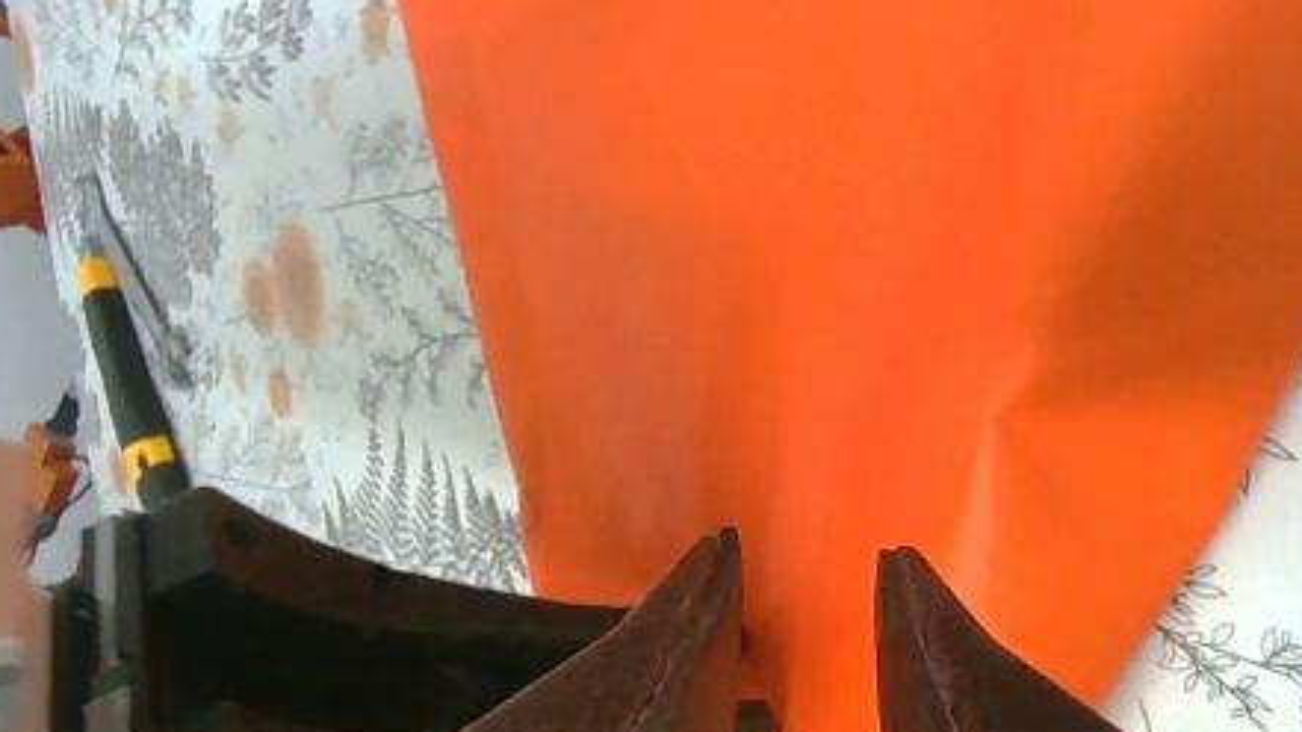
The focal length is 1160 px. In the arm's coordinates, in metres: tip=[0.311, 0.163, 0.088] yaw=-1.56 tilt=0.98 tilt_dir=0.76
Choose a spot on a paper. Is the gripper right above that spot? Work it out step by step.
Paper: at (990, 69)
Going straight down, the gripper lands at: (1107, 468)
Error right in the image: about -0.025 m
Error up in the image: about 0.066 m
Image right, in the arm's axes = (cos(yaw), sin(yaw)) = (cos(-1.56), sin(-1.56)) = (0.011, -1.000)
Image up, in the arm's axes = (-sin(yaw), cos(yaw)) = (1.000, 0.011)
Move = error right * image right + error up * image up = -0.025 * (0.011, -1.000) + 0.066 * (1.000, 0.011) = (0.066, 0.026) m
Target = tip + move = (0.311, 0.163) + (0.066, 0.026) = (0.377, 0.189) m
Length of the move = sqrt(0.066^2 + 0.026^2) = 0.071 m
Lined up (within 0.02 m)? 0.071 >= 0.02, so no
